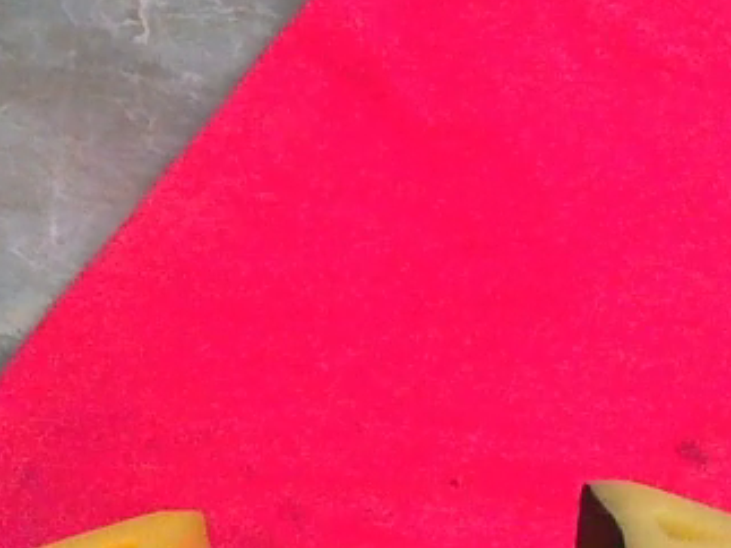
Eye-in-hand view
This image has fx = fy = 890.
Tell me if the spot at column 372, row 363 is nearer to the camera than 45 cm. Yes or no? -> Yes.
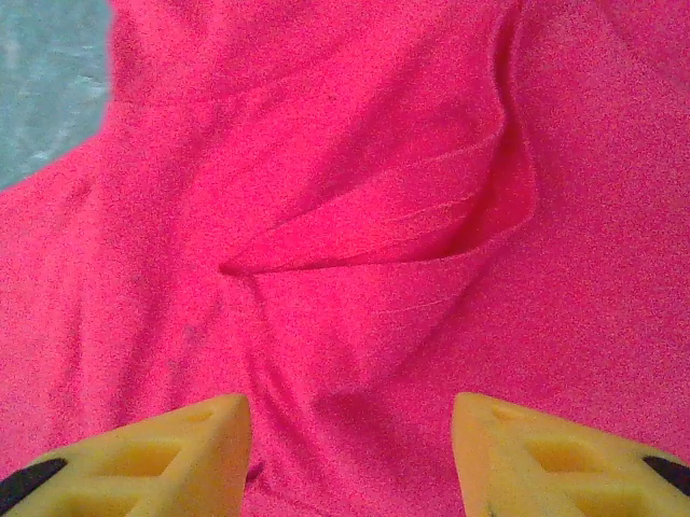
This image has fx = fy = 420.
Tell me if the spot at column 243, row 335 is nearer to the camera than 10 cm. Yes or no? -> No.
